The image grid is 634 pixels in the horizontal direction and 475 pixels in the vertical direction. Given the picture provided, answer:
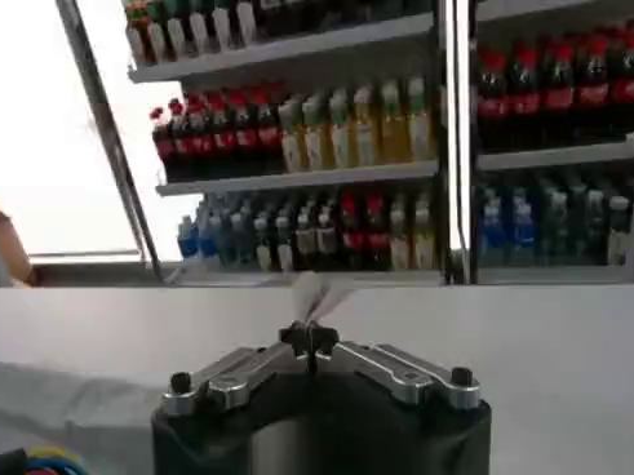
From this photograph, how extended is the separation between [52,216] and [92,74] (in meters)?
0.954

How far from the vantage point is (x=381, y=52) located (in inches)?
55.53

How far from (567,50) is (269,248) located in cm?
95.5

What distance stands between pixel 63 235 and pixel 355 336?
259.6 cm

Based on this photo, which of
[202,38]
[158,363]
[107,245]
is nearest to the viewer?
[158,363]

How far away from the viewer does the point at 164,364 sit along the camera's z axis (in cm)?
43.4

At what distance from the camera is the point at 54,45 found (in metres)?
2.002

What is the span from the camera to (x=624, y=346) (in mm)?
369

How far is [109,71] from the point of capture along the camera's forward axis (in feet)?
6.460

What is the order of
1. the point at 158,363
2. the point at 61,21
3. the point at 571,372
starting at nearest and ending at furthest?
the point at 571,372 < the point at 158,363 < the point at 61,21

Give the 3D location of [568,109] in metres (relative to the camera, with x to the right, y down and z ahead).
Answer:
(0.607, -0.310, 1.062)

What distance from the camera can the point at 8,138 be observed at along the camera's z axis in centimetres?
229.8

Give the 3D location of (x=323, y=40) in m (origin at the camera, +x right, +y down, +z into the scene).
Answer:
(0.015, -0.508, 1.115)

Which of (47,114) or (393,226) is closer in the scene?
(393,226)

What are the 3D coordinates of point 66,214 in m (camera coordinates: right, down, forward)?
(-1.469, -0.131, 2.426)

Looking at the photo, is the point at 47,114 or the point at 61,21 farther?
the point at 47,114

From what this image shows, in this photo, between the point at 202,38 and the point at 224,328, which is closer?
the point at 224,328

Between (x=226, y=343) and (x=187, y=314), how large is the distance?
9.2cm

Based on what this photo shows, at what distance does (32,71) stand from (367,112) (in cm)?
188.7

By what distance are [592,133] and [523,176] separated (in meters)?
0.253

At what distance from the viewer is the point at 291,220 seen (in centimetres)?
138.5

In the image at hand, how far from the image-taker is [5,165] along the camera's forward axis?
2.381m

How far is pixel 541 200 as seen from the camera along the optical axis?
1181mm
